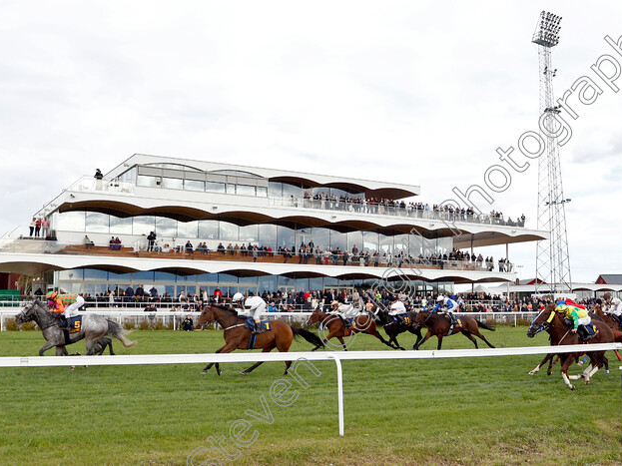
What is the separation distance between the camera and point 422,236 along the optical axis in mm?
37648

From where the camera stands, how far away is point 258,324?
9937mm

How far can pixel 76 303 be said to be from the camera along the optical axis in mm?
10789

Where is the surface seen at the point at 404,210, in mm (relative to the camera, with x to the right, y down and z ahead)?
(5237, -1278, 34859)

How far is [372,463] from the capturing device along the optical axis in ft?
16.9

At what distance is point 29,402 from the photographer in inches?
286

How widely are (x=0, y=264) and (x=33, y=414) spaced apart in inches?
883

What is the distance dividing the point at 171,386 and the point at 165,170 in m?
23.8

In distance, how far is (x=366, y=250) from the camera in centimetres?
3537

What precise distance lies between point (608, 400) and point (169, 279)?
85.4 ft

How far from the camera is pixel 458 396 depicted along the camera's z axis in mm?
7935

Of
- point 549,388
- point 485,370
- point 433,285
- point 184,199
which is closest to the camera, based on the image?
point 549,388

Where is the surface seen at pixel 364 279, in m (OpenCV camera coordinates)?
(3.08, 2.68, 35.72)

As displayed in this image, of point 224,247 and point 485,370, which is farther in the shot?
point 224,247

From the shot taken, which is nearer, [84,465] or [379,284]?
[84,465]

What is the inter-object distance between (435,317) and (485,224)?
24820mm

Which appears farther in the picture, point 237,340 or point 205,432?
point 237,340

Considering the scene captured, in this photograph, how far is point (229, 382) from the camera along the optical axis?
879cm

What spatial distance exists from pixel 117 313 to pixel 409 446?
55.8ft

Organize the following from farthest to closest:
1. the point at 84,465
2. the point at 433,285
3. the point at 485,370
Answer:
1. the point at 433,285
2. the point at 485,370
3. the point at 84,465

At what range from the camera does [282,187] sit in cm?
3565

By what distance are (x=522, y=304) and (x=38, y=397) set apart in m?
25.1

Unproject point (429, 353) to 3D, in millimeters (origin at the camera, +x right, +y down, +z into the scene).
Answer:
(1260, 1281, 6617)
